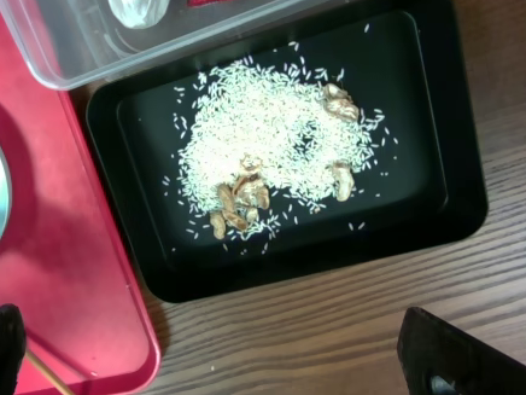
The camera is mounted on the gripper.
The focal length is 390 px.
approx. length of the black tray at [401, 59] (m): 0.279
the black tray at [401, 59] width across (m): 0.197
